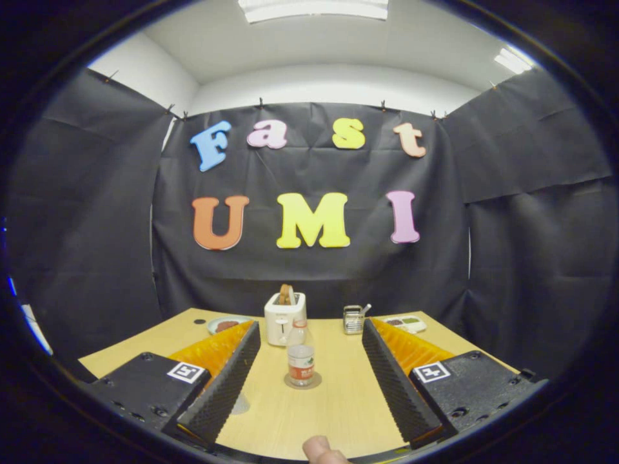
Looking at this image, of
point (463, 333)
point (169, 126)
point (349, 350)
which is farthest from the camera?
point (169, 126)

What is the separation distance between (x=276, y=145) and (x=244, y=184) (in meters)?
0.308

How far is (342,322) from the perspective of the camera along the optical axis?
757 millimetres

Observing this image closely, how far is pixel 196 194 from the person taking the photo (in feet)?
3.456

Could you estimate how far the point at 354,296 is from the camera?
94.4 centimetres

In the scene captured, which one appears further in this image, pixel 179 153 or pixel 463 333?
pixel 179 153

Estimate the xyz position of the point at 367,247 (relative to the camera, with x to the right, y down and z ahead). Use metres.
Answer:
(0.274, 0.081, 0.976)

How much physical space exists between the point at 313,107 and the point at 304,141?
1.082ft

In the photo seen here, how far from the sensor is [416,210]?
1.003m

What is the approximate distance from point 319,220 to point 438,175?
2.558 feet

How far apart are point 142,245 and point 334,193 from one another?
109.8 cm

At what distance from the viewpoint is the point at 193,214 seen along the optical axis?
1.046 metres

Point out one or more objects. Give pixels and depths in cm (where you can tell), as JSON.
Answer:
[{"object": "round grey coaster", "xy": [302, 384], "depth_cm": 38.0}, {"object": "square black-and-white marker", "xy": [186, 372], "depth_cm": 5.9}, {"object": "small clear red-labelled plastic bottle", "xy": [300, 358]}]

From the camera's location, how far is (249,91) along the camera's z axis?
1.242 metres

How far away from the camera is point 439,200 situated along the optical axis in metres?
1.010

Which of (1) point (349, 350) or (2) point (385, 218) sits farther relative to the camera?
(2) point (385, 218)

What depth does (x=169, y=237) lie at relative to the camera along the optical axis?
3.240 feet

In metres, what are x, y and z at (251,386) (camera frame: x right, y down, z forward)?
(-0.144, 0.426, 0.363)
